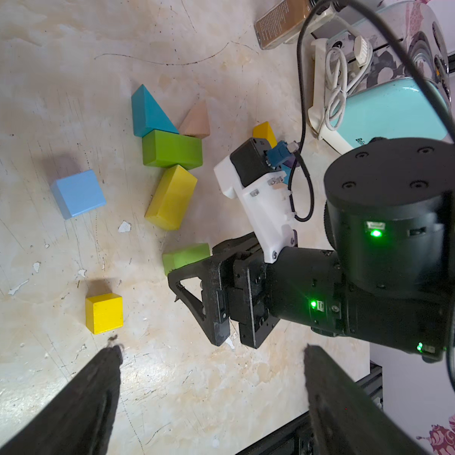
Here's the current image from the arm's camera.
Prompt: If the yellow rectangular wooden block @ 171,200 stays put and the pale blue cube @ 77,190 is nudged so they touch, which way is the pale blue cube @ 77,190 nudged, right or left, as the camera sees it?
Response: Right.

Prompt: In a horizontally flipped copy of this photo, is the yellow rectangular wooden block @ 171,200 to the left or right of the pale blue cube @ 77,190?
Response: Left.

